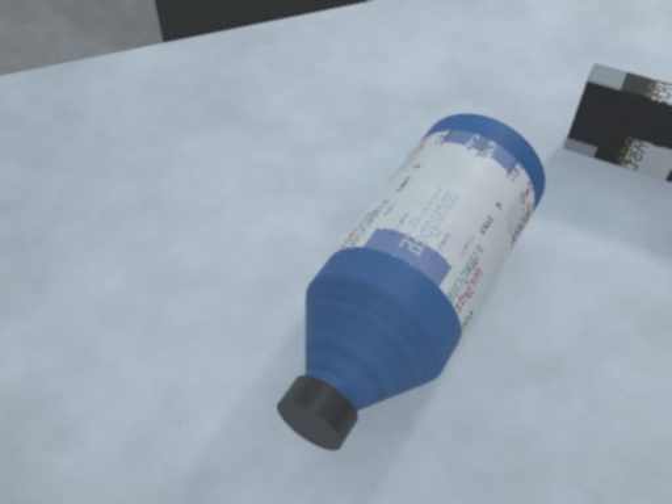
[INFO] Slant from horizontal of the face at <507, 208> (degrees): 50 deg
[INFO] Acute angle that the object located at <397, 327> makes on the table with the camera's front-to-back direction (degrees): 30 deg
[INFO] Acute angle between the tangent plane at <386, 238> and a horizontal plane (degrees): 15 deg
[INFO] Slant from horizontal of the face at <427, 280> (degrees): 26 deg
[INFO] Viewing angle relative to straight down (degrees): 39 deg
